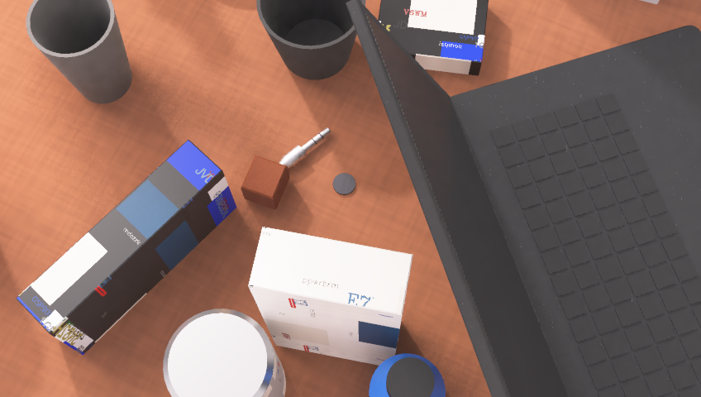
Is the box at (330, 294) farther from the camera than the cup at (310, 31)? Format: JSON
=> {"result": false}
Is the laptop at (564, 212) farther from the camera than pixel (210, 391)? Format: JSON
=> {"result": true}
Is pixel (83, 289) farther from the camera than the plug at (301, 151)? Format: JSON
=> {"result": false}
